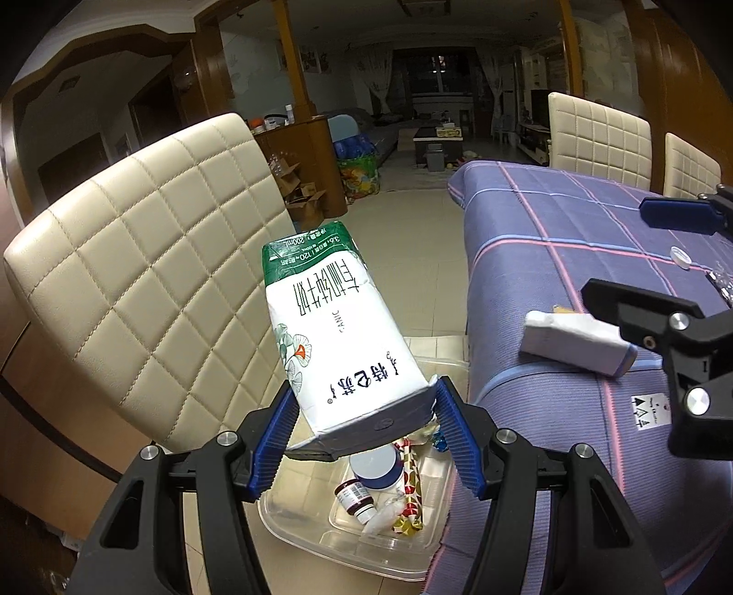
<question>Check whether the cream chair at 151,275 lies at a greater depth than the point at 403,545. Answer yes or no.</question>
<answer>no</answer>
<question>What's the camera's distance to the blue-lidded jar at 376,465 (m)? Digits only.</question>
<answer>0.363</answer>
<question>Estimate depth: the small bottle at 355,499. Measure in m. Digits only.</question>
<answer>0.333</answer>
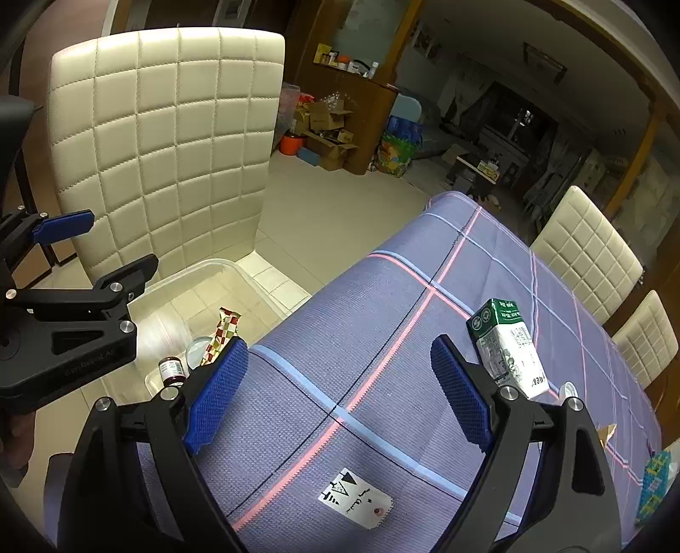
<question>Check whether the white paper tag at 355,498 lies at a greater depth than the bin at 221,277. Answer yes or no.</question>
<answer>no</answer>
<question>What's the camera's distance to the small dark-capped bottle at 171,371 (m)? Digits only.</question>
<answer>0.342</answer>
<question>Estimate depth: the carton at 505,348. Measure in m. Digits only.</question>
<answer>0.185</answer>
